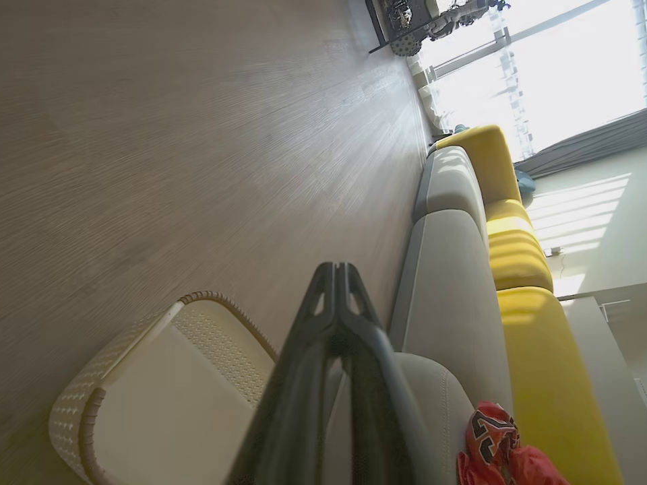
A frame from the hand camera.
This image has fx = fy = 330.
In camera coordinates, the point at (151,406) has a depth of 0.445 meters.
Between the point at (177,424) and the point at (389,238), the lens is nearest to the point at (177,424).
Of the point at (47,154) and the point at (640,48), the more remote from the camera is the point at (640,48).
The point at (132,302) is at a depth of 0.510 meters.
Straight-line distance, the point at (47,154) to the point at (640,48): 4.712 meters.
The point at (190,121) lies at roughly 0.689 meters from the camera.
